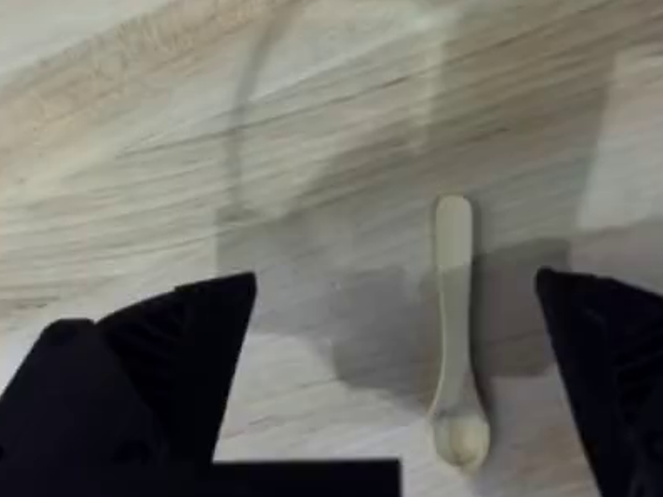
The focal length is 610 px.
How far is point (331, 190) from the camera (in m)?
0.23
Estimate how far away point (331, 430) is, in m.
0.25
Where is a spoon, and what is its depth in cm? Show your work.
Position in the image: (454, 329)
Endpoints: (442, 197), (463, 470)
Size in pixels = √((463 − 442)² + (470 − 197)²) = 274 px
Physical size ≈ 10.9 cm
Depth = focal length × physical size ÷ size in pixels = 610 × 10.9 ÷ 274 = 24.3 cm
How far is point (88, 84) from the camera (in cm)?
24.2
